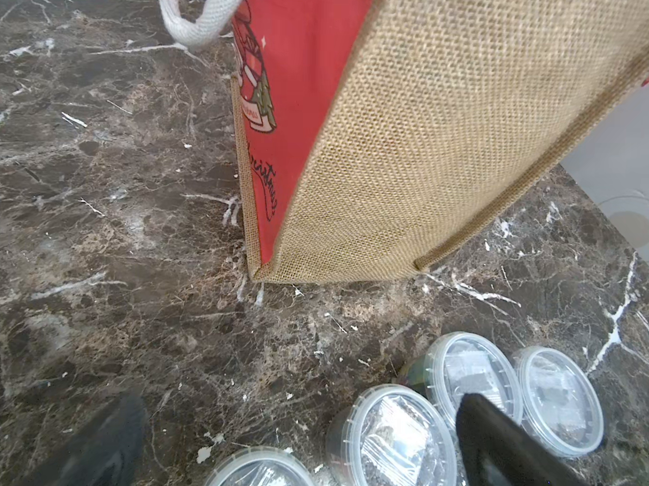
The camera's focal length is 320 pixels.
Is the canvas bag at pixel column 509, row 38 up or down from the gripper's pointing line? Up
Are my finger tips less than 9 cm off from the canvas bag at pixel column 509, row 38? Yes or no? No
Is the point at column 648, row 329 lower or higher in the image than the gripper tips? Higher
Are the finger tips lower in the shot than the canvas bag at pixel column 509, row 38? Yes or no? Yes
